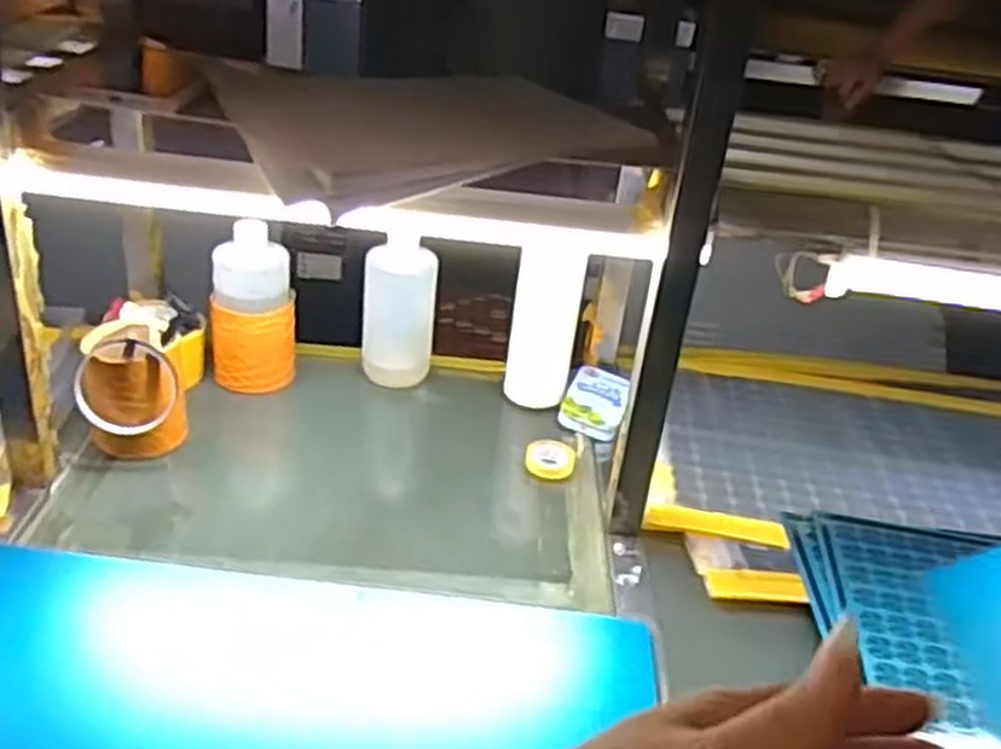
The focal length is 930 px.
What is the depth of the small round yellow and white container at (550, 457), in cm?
88.7
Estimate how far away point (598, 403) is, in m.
0.964
